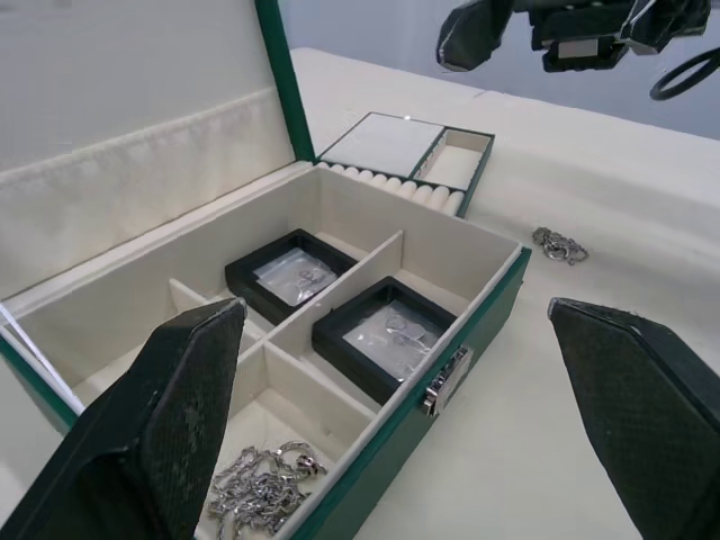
So how far away from us is the tray at (398,156) in this picture? In cm, please. Format: JSON
Answer: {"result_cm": 44.6}
When you look at this photo, can you tell me which of the two, pixel (158,110) or pixel (566,46), is positioned farther away from the camera that took it? Format: JSON
Answer: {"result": "pixel (158,110)"}
Tell me the distance between the camera and pixel (150,29). In cm, please. Format: JSON
Answer: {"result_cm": 24.3}
What's the 3D distance pixel (217,506) to the tray at (398,156)? In cm, please. Format: JSON
Answer: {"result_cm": 35.0}
depth from camera for pixel (111,178)
In cm, please. Format: JSON
Answer: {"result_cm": 24.1}
Would pixel (217,506) be farther from the viewpoint than pixel (362,351)? Format: JSON
Answer: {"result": false}
